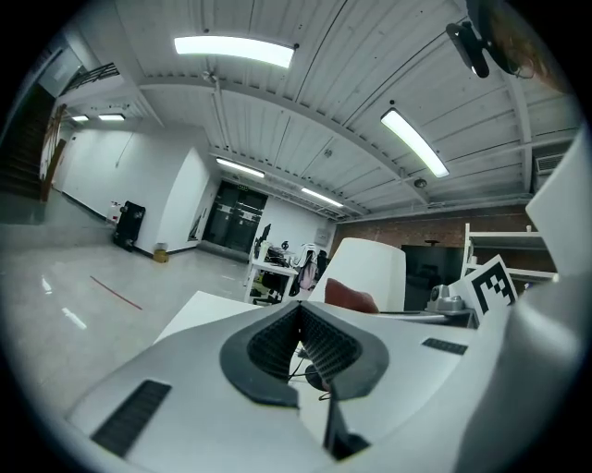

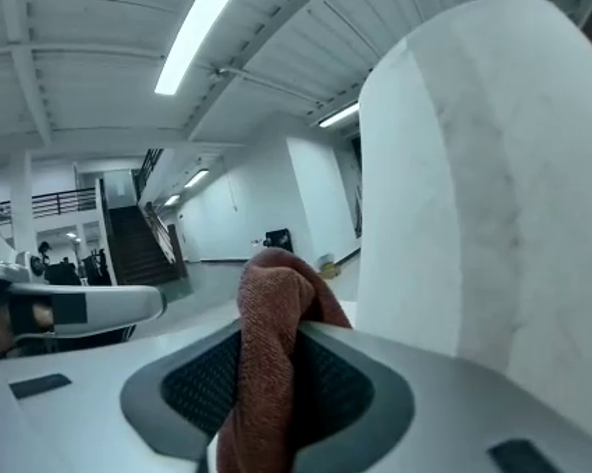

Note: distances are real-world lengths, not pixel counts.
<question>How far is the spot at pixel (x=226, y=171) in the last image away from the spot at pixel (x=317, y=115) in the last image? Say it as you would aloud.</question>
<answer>Two hundred seventeen centimetres</answer>
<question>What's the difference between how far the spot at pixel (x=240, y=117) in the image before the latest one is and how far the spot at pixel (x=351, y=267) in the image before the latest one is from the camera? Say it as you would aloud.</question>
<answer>One hundred fifty-eight centimetres</answer>
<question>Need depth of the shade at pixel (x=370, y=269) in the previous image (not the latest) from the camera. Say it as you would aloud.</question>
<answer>Twenty-two centimetres</answer>
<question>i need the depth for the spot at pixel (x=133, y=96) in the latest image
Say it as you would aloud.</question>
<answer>One hundred sixty-four centimetres</answer>
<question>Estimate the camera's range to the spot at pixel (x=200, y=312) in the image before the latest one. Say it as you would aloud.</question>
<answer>Thirty-nine centimetres</answer>
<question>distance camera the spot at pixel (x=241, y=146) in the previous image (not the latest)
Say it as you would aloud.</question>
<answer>Two hundred sixty-three centimetres</answer>
